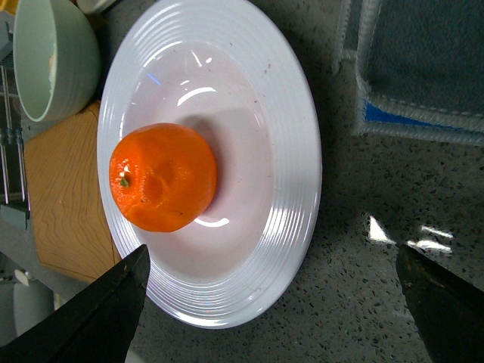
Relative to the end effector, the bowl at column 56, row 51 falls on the left.
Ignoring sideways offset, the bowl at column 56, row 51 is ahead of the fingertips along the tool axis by 21.5 centimeters.
